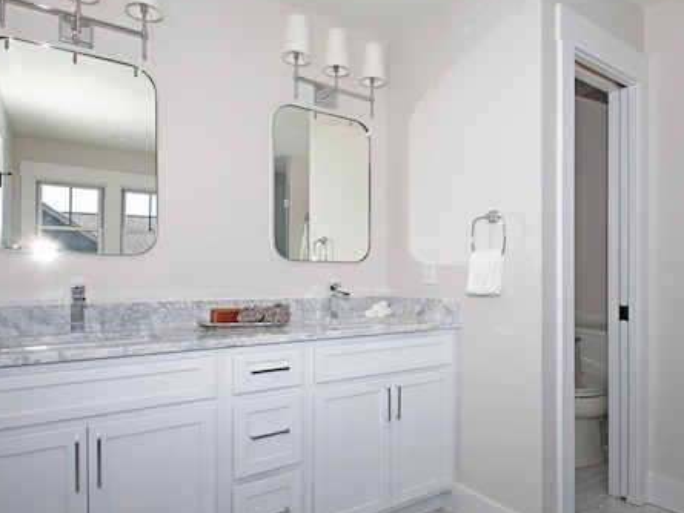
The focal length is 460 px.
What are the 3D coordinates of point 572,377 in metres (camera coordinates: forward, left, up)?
(1.84, -0.96, -0.50)

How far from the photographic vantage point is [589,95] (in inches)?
123

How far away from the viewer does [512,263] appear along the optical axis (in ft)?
6.22

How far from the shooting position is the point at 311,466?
5.80ft

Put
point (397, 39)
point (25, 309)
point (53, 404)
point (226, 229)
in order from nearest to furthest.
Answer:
point (53, 404) < point (25, 309) < point (226, 229) < point (397, 39)

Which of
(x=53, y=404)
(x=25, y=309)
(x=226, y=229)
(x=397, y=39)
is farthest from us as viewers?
(x=397, y=39)

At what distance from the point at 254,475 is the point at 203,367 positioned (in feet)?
1.45

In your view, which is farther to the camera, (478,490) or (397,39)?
(397,39)

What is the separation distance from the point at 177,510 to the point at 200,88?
5.69ft

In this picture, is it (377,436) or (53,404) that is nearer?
(53,404)

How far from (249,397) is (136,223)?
917mm

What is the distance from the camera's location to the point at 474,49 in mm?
2141

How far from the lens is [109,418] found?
4.68 ft

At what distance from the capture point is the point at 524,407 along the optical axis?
1809mm

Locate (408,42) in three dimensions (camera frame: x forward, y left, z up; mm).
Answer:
(2591, -371, 1170)

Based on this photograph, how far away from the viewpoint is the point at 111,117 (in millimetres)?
2043

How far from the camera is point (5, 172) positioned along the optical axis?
1.86 meters

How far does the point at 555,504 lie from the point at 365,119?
2.14m

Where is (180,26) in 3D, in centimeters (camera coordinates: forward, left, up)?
(218, 70, 101)

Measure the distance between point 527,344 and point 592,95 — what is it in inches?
85.8

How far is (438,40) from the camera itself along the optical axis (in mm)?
2362

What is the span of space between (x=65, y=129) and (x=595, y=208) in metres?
3.07
